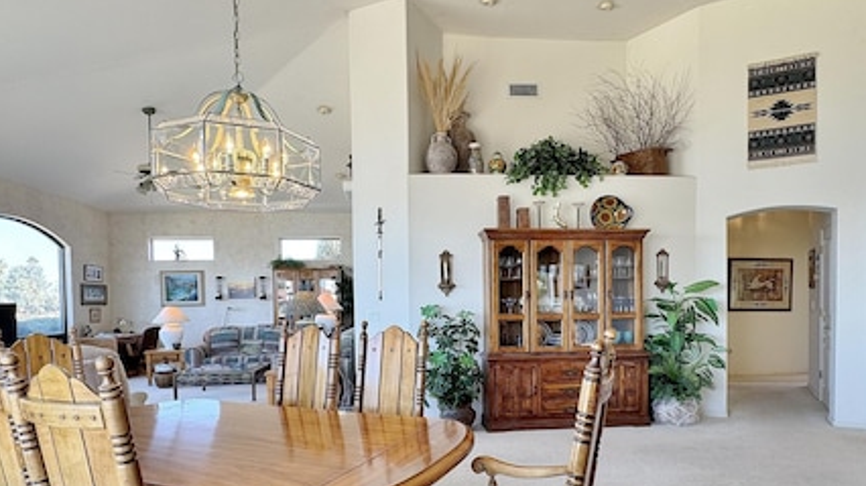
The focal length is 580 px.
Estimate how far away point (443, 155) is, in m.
5.293
